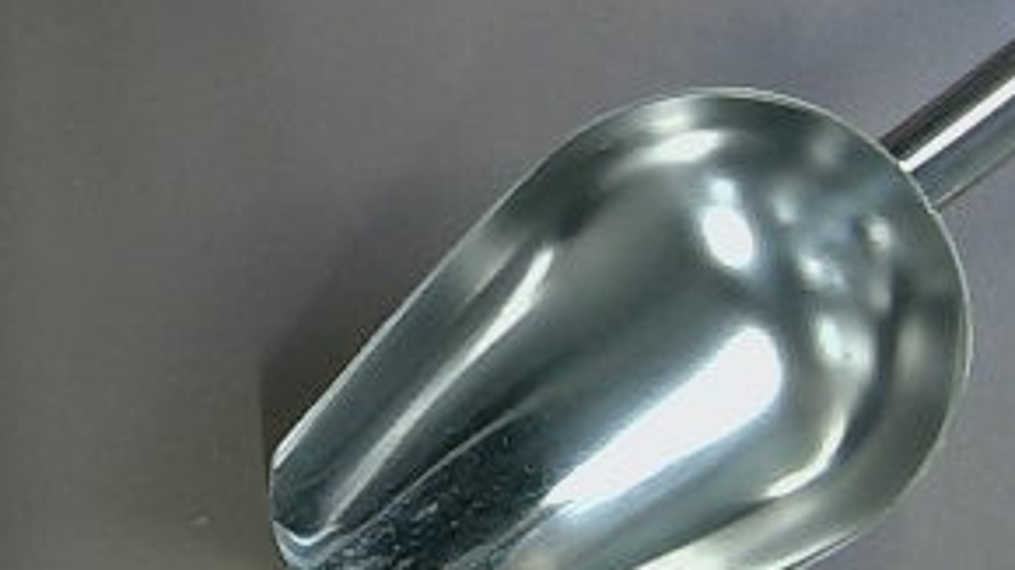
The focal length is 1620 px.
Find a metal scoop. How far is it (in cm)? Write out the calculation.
Position in the image: (687, 358)
Edges: (662, 100), (956, 394)
Size in pixels = √((956 - 662)² + (394 - 100)²) = 416 px
Physical size ≈ 8.3 cm
Distance from the camera = focal length · physical size / size in pixels = 1620 · 8.3 / 416 = 32.3 cm
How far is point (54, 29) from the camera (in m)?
0.355
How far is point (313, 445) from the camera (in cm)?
33.5
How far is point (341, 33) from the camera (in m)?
0.358
